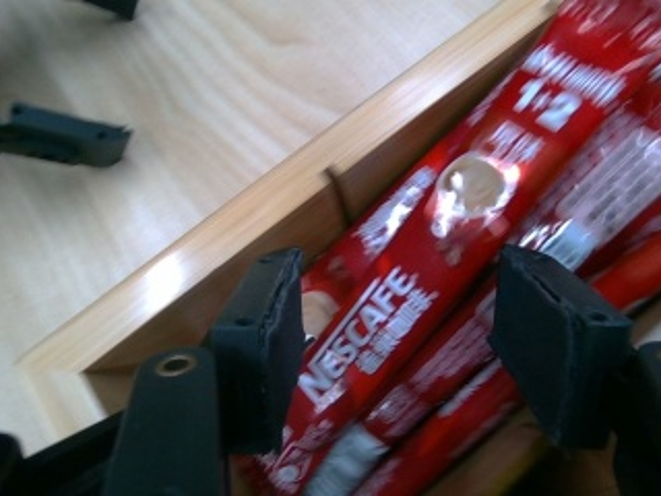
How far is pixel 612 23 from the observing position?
0.10 metres

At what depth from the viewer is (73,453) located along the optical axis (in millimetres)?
64

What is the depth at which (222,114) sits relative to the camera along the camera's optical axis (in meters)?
0.20

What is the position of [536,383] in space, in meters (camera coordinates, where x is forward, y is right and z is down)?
(0.073, 0.034, 0.023)

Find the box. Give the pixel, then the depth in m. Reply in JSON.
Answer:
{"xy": [236, 238], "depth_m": 0.101}

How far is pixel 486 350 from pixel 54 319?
16.8cm

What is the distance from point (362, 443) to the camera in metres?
0.11

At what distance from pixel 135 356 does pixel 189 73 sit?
152 millimetres

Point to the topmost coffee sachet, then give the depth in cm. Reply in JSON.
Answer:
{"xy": [443, 238], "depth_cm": 10.2}

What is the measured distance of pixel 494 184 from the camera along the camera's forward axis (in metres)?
0.10

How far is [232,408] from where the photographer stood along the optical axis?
6.9cm

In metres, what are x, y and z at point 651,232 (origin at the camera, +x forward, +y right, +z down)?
(0.092, 0.070, -0.003)

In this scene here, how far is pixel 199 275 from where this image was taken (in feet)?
0.33

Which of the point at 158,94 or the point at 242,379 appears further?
the point at 158,94

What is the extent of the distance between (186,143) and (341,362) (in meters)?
0.14

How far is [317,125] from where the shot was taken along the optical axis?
193 millimetres

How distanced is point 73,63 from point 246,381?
0.733 ft

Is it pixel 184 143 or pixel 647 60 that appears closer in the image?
pixel 647 60

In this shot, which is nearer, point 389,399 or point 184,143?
point 389,399
